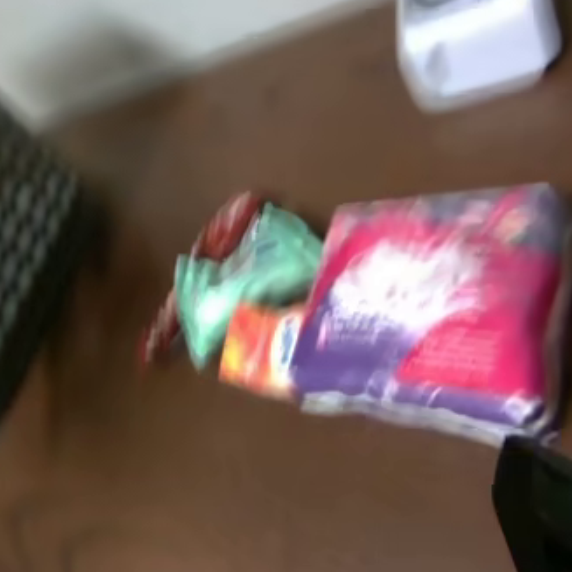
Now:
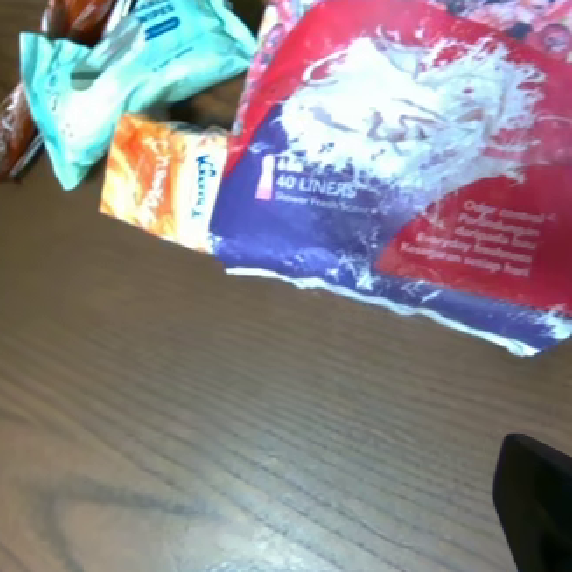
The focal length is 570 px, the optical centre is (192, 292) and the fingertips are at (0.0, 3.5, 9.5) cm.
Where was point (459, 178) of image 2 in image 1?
[443, 311]
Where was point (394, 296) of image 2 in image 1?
[413, 398]
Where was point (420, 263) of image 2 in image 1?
[425, 370]
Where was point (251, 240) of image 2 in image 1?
[317, 367]
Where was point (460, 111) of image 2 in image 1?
[440, 273]
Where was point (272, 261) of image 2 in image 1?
[331, 381]
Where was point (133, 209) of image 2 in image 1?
[243, 361]
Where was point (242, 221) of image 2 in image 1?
[311, 355]
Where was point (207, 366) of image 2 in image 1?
[291, 485]
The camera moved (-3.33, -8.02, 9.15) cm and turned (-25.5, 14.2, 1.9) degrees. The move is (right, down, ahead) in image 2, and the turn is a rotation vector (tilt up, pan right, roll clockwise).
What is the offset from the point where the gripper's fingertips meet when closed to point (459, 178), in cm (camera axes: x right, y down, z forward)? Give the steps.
In image 1: (443, 311)
Lens distortion: small
Without the rotation = (443, 311) rotated by (25.5, -14.2, -1.9) degrees = (297, 44)
Shift in x = 297 - 459 = -162 px
Pixels from centre = 297 - 192 = 105 px
Depth = (focal length × move right - pixels from centre × move ahead) / shift = (570 × (-3.33) - 105 × 9.15) / (-162) = (-1898.1 - 960.75) / (-162) = -2858.85 / (-162) = 17.6 cm
Right of the camera = (x - centre x) × depth / focal length = (459 - 192) × 17.6 / 570 = 8.2 cm
Down from the camera = (y - centre y) × depth / focal length = (178 - 292) × 17.6 / 570 = -3.5 cm
From the fingertips = (right, down, depth) - fingertips = (8.2, -3.5, 17.6) - (0.0, 3.5, 9.5) = (8.2, -7.0, 8.1) cm
Would closing now pinch that exact spot? no
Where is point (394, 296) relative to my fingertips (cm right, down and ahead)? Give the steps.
In image 1: (413, 398)
Lens distortion: small
Without the rotation = (413, 398) rotated by (25.5, -14.2, -1.9) degrees = (262, 135)
Shift in y = 135 - 296 = -161 px
Pixels from centre = 135 - 292 = -157 px
Depth = (focal length × move down - pixels from centre × move ahead) / shift = (570 × (-8.02) - (-157) × 9.15) / (-161) = (-4571.4 - (-1436.55)) / (-161) = -3134.85 / (-161) = 19.5 cm
Right of the camera = (x - centre x) × depth / focal length = (394 - 192) × 19.5 / 570 = 6.9 cm
Down from the camera = (y - centre y) × depth / focal length = (296 - 292) × 19.5 / 570 = 0.1 cm
From the fingertips = (right, down, depth) - fingertips = (6.9, 0.1, 19.5) - (0.0, 3.5, 9.5) = (6.9, -3.4, 10.0) cm
Would closing now pinch that exact spot? no
